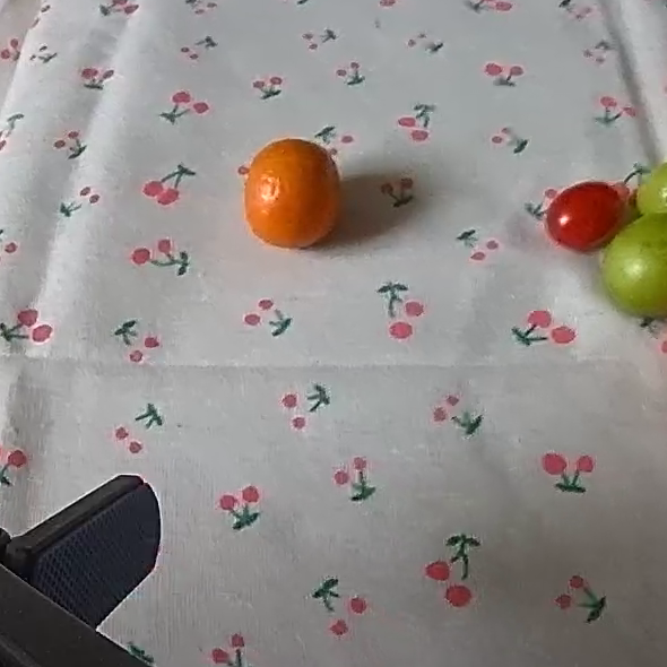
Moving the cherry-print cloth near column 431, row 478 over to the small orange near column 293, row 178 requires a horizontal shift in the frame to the left.
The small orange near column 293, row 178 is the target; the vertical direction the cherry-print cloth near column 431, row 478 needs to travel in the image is up.
